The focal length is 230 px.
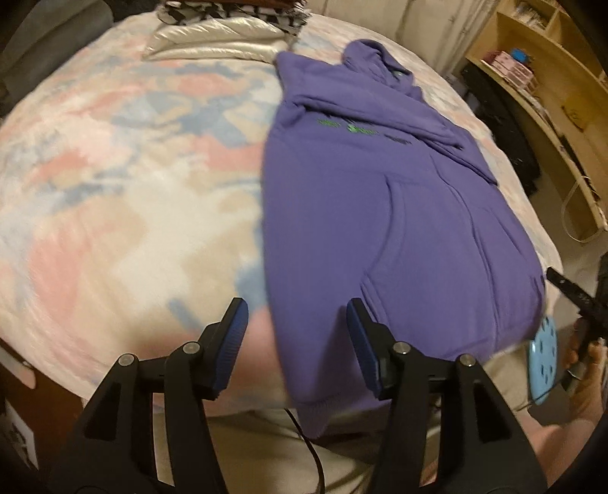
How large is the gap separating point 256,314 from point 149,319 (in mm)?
71

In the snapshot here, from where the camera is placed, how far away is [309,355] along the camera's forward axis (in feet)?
0.418

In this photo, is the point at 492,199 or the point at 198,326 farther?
the point at 492,199

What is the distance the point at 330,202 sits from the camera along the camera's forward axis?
19.6 cm

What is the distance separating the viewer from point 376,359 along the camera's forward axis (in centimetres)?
7.2

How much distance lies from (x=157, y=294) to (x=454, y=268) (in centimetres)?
24.6

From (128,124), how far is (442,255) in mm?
371

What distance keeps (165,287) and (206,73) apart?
347 millimetres

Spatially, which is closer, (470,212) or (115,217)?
(115,217)

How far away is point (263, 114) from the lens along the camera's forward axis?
262 millimetres

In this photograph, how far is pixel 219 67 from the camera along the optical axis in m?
0.314

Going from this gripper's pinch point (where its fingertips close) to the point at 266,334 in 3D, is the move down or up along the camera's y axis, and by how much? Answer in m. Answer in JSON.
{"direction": "down", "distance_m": 0.024}

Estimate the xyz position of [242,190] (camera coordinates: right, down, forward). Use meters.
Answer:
(-0.047, -0.041, 0.190)

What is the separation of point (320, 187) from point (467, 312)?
0.179m

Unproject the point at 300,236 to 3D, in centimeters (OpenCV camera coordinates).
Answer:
(0.1, -0.3, 16.8)

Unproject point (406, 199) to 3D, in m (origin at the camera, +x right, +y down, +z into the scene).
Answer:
(0.111, -0.043, 0.224)

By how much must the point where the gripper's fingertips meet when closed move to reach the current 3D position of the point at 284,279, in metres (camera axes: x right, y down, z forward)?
(-0.010, -0.010, 0.019)

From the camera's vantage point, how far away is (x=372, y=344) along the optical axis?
0.081 meters

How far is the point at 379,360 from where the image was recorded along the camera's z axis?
2.81 inches

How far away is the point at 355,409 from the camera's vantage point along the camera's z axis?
0.124 metres

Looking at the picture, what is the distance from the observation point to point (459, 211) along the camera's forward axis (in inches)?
9.59

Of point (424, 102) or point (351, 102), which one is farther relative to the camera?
point (424, 102)

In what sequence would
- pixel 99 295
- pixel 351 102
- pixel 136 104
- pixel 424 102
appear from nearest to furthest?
pixel 99 295
pixel 136 104
pixel 351 102
pixel 424 102

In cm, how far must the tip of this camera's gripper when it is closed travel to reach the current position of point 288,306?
1.3

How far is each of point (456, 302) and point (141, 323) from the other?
0.243 metres

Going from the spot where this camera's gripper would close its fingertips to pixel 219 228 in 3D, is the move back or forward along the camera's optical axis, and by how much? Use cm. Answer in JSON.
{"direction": "forward", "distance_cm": 3.6}

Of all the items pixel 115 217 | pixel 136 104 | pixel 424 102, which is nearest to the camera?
pixel 115 217
